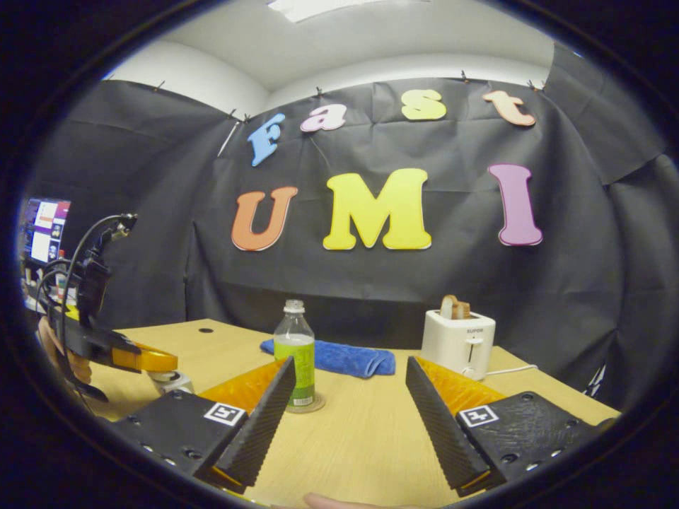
### How far into the scene is the surface at (180, 353), counting from the camera? I need it in centimeters. Tell me briefly.
Approximately 46 cm.

### Which is the more distant of the surface at (458, 227) and the toaster at (460, 341)? Tell me briefly.
The surface at (458, 227).

### What's the depth to the blue towel at (335, 358)? I need it in centimeters. Tell me briefly.
The blue towel at (335, 358) sits about 50 cm away.

### Looking at this photo, is the surface at (542, 217) or the coaster at (317, 404) farther from where the picture was taken? Tell me briefly.
The surface at (542, 217) is the more distant one.

### How far is the blue towel at (335, 358) from the toaster at (460, 341)? I need it in centimeters. Tell me briefly.
The distance is about 30 cm.

